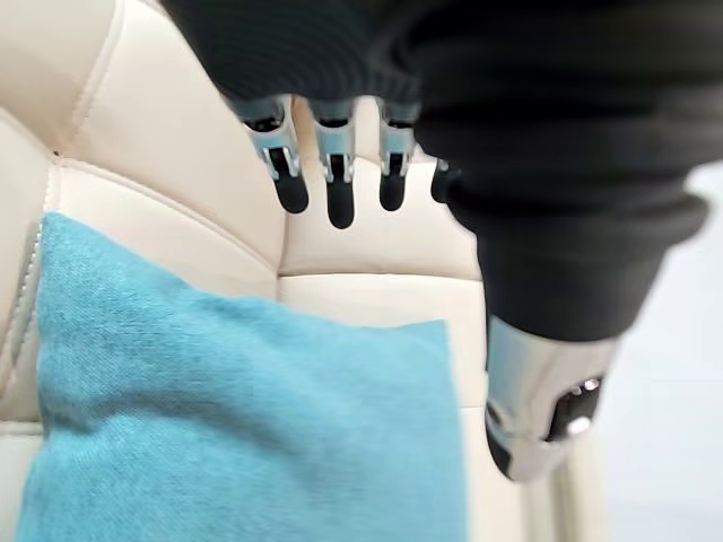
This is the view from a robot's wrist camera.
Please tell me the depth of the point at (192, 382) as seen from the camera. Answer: Roughly 7.5 inches
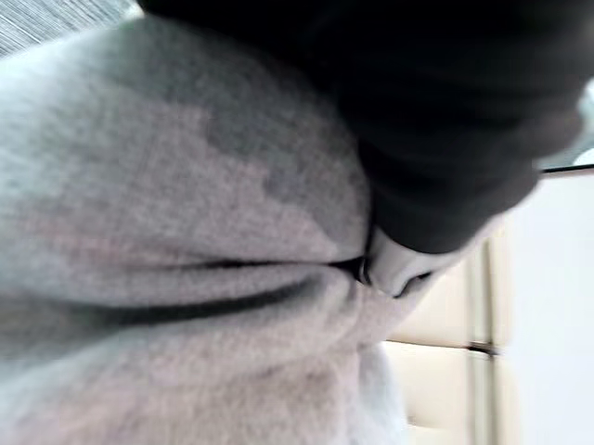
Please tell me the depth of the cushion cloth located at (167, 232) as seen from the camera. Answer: Roughly 2.5 inches
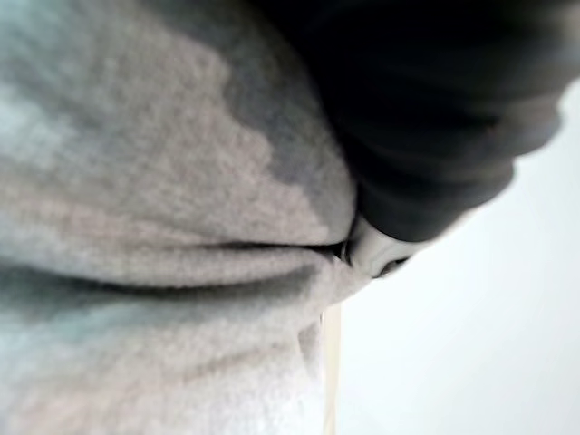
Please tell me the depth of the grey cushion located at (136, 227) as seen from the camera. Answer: Roughly 2.4 inches
